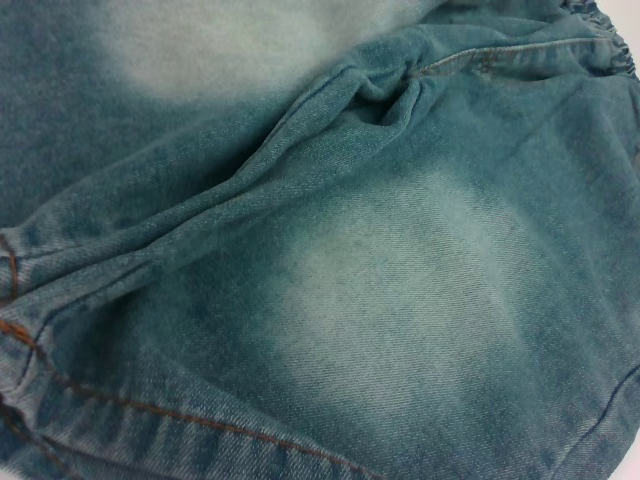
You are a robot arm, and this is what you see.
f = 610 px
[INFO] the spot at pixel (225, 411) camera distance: 19.9 centimeters
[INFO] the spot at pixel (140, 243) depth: 18.4 centimeters
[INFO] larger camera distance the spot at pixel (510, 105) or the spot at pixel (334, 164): the spot at pixel (510, 105)
